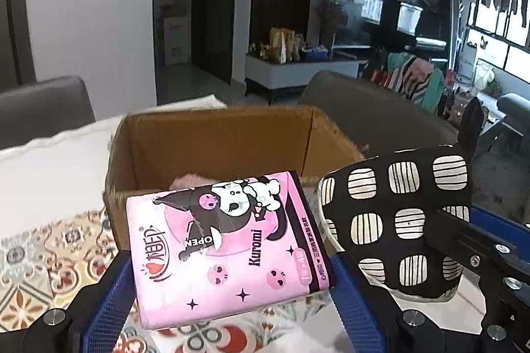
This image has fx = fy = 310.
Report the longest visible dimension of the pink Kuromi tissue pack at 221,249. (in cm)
~6.9 cm.
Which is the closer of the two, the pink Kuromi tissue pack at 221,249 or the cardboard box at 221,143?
The pink Kuromi tissue pack.
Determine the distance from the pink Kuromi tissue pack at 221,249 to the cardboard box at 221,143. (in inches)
~10.8 in.
